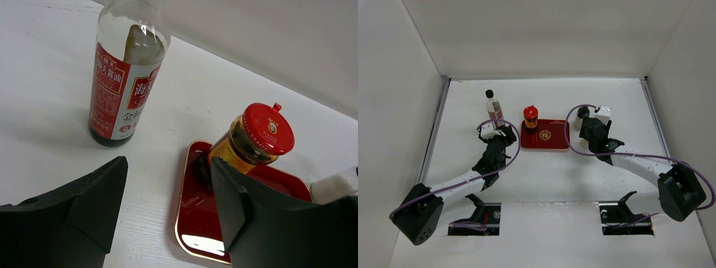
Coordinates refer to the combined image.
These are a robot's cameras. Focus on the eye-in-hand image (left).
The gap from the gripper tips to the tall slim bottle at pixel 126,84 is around 9.4 cm.
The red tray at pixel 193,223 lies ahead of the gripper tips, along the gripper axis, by 1.3 cm.
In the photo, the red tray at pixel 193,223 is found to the right of the gripper.
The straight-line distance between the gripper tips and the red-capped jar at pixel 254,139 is 11.4 cm.
